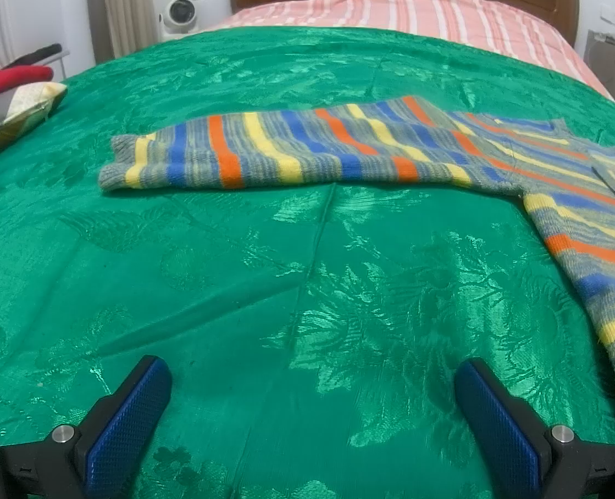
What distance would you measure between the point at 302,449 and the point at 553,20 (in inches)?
76.11

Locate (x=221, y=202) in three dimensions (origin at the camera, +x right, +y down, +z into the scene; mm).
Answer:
(-41, -23, 157)

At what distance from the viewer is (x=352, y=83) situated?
313 millimetres

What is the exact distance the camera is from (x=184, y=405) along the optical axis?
85 mm

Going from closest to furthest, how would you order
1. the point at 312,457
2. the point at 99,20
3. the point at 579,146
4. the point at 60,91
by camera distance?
the point at 312,457
the point at 579,146
the point at 60,91
the point at 99,20

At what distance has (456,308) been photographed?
108 mm

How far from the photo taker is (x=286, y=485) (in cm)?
6.8

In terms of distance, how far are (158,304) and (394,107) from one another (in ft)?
0.737

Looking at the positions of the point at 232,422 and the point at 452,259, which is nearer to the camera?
the point at 232,422

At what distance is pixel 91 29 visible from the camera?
1358mm

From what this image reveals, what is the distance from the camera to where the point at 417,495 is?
0.211 ft

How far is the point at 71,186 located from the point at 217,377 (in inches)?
6.99

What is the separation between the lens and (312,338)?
0.333 feet

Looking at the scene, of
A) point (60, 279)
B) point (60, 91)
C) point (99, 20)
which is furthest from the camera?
point (99, 20)

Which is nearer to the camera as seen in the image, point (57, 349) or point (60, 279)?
point (57, 349)

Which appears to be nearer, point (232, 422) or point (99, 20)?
point (232, 422)

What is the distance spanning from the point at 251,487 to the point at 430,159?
0.569 feet

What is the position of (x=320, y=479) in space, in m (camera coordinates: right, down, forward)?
(0.003, 0.057, 0.070)

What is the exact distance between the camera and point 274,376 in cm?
9.2

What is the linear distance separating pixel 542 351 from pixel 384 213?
0.291 ft

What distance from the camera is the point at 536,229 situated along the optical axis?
0.141m

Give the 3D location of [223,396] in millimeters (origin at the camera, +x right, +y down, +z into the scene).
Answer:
(-24, 42, 87)

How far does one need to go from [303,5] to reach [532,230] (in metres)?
1.574
